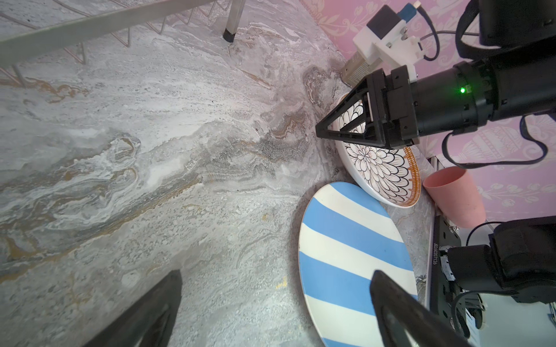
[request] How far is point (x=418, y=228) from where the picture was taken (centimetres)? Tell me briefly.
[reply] 36.3 cm.
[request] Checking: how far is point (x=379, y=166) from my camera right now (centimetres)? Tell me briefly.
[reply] I'd estimate 36.2 cm.
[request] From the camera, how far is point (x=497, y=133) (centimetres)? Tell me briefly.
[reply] 46.4 cm or so.
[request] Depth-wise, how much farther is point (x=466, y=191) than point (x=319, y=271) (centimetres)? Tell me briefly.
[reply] Point (x=466, y=191) sits 16.1 cm further back.
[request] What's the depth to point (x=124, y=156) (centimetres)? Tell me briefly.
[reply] About 16.7 cm.
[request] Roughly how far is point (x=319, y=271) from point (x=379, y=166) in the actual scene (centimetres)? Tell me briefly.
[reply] Just about 23.3 cm.
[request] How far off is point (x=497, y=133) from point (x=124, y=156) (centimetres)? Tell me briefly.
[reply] Straight line: 72.5 cm.
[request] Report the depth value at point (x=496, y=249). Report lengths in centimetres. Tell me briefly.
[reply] Looks like 29.0 cm.
